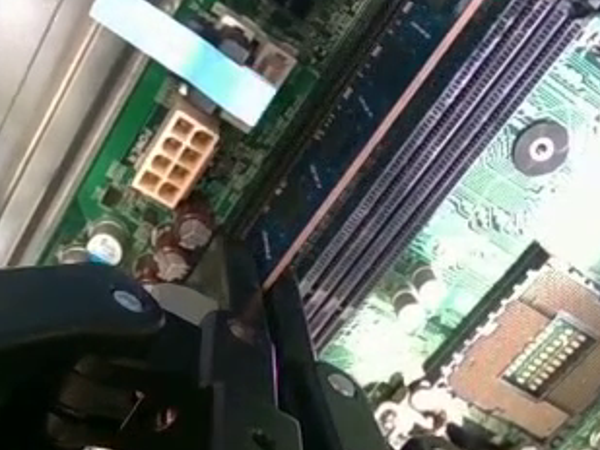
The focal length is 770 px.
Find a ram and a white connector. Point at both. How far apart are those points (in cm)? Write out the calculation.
Ram: pixel (389, 109), depth ~ 13.3 cm
White connector: pixel (177, 160), depth ~ 15.1 cm
Difference in the image plane ~ 3.8 cm
Depth difference = 15.1 - 13.3 = 1.8 cm
Straight-line distance = sqrt(difference in the image plane**2 + depth difference**2) = sqrt(3.8**2 + 1.8**2) = 4.2 cm
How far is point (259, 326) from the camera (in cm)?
13.3
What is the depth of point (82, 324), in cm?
10.1
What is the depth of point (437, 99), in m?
0.15
